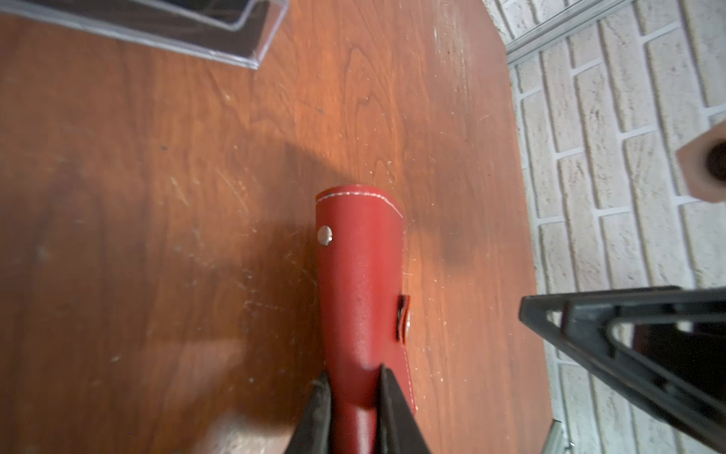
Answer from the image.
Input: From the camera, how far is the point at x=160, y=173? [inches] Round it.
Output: 3 in
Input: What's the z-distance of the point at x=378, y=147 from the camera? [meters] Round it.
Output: 0.18 m
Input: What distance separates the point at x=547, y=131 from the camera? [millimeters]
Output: 535 mm
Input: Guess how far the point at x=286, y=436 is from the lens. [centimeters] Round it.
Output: 11 cm
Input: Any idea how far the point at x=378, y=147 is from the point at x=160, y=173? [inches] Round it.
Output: 5 in
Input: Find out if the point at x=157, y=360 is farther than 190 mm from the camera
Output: Nope
